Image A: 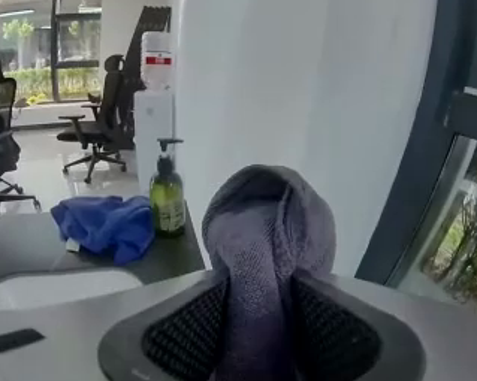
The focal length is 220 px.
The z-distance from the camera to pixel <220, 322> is 10.2 cm.
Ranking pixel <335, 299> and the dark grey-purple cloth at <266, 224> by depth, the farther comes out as the dark grey-purple cloth at <266, 224>.
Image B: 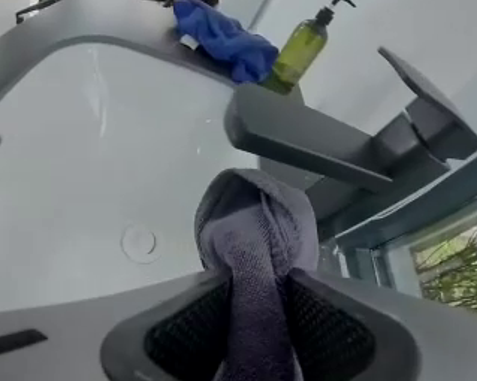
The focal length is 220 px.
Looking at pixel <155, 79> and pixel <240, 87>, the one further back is pixel <155, 79>.
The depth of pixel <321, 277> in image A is 9.6 cm.
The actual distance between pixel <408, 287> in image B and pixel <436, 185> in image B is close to 39.9 cm.
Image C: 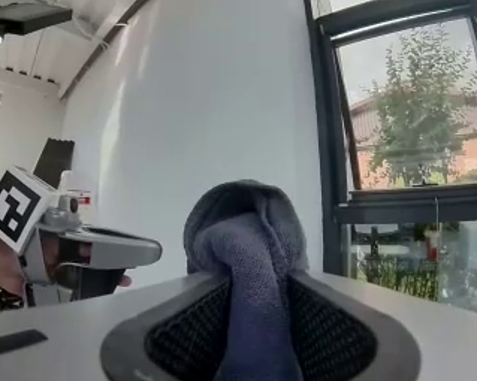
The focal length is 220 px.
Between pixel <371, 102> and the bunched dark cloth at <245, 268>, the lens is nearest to the bunched dark cloth at <245, 268>.
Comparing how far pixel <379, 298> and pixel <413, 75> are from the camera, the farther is pixel <413, 75>.
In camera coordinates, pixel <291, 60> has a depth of 66.1 cm.
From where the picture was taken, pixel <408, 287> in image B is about 57.9 cm away.
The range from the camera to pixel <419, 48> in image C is 63.8 cm.
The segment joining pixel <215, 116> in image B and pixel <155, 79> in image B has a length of 10.0 cm.
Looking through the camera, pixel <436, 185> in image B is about 37.3 cm away.
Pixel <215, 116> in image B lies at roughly 29.9 cm from the camera.
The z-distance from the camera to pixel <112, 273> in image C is 24.3 cm.
